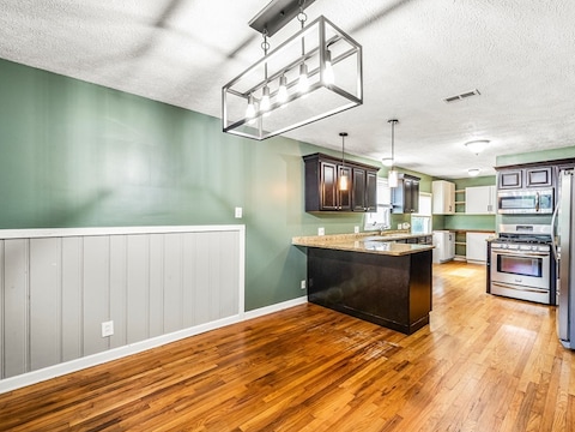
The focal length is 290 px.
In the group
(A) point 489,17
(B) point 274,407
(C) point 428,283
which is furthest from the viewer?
(C) point 428,283

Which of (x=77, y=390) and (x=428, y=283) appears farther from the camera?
(x=428, y=283)

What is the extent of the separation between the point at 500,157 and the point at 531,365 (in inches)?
167

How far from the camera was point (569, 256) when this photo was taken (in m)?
2.59

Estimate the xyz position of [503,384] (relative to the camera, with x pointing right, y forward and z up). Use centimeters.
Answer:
(172, 209, -133)

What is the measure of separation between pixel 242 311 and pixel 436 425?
2565mm

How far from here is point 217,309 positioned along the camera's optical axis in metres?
3.61

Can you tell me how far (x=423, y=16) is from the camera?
64.6 inches

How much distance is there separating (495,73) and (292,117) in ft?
6.98

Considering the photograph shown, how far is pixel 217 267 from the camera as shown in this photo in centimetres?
363

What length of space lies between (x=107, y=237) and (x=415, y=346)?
3169mm

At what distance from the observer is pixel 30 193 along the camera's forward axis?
2.67 meters

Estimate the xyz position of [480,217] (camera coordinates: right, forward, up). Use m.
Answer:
(5.64, 7.74, -0.06)

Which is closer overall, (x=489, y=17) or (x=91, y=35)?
(x=489, y=17)

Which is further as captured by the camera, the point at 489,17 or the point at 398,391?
the point at 398,391

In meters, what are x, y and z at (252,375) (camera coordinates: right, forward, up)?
(-0.27, 2.49, -1.33)

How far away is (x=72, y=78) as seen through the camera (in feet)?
9.32

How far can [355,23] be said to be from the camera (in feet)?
5.81

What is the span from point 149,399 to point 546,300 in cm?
514

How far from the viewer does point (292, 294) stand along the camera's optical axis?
172 inches

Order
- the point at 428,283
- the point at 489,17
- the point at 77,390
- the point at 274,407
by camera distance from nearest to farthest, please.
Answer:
the point at 489,17
the point at 274,407
the point at 77,390
the point at 428,283

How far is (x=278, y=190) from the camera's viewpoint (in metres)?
4.24

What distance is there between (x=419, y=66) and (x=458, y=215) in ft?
24.4
